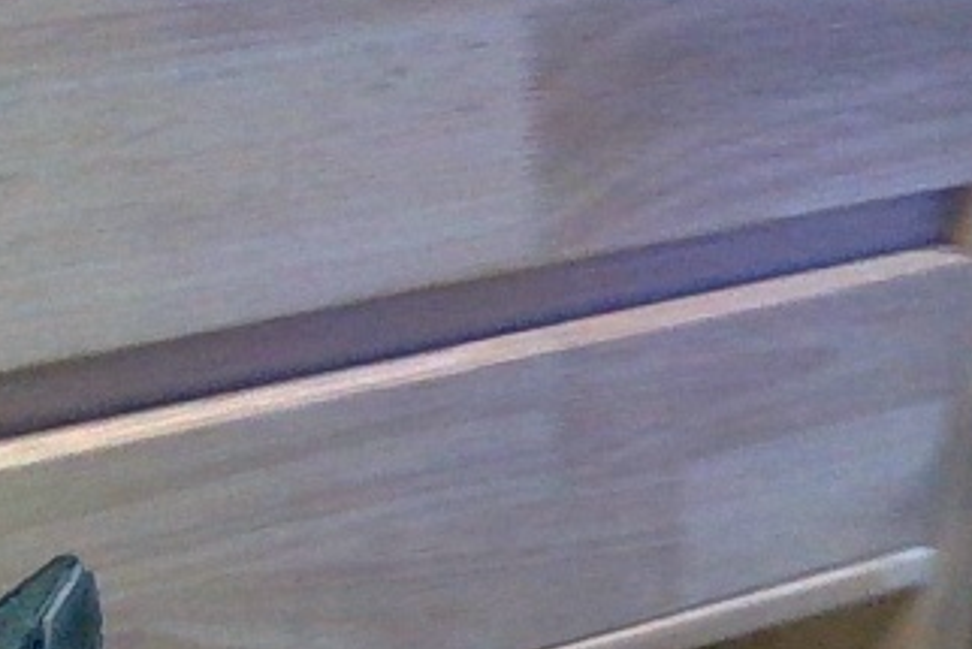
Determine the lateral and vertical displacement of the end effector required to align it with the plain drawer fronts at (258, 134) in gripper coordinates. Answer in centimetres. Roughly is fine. 6 left, 4 down
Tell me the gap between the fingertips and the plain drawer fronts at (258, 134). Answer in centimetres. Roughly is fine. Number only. 25
